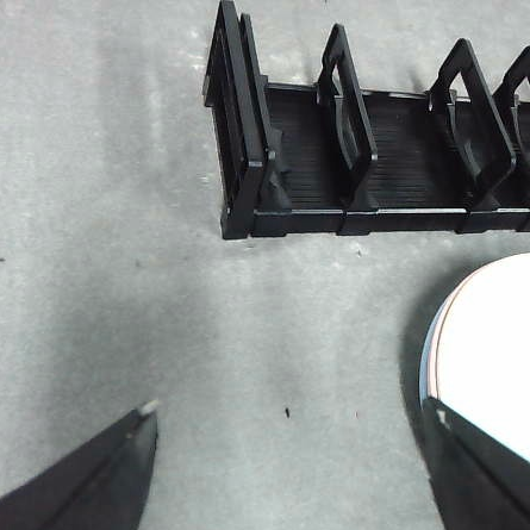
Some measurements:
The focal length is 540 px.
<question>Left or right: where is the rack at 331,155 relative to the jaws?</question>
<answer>It's right for the rack at 331,155.</answer>
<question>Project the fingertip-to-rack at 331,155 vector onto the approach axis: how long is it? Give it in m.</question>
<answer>Still 0.287 metres.</answer>
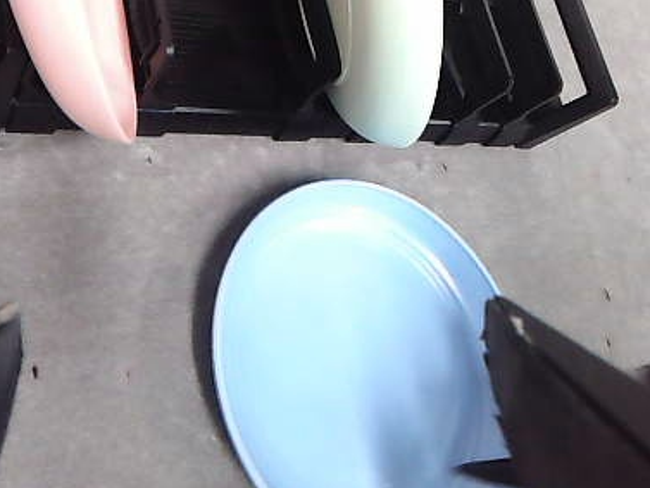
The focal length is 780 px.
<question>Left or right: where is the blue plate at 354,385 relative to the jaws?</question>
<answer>It's right for the blue plate at 354,385.</answer>
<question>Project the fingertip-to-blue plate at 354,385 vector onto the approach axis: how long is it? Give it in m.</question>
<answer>Still 0.241 metres.</answer>
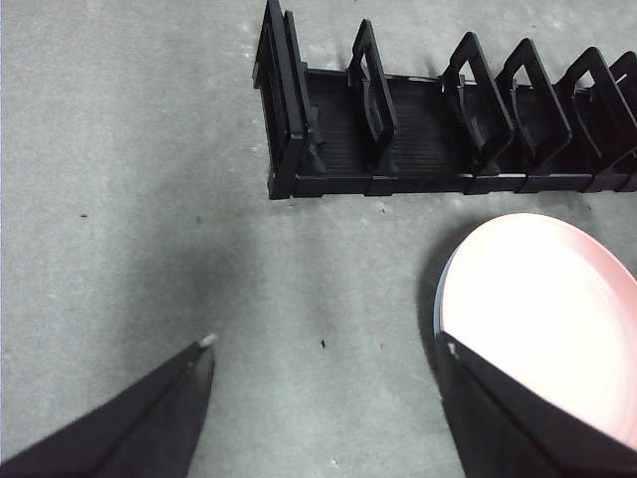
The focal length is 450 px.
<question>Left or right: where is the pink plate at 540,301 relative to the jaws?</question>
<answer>It's right for the pink plate at 540,301.</answer>
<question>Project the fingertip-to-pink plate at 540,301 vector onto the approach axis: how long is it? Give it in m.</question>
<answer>Still 0.227 metres.</answer>
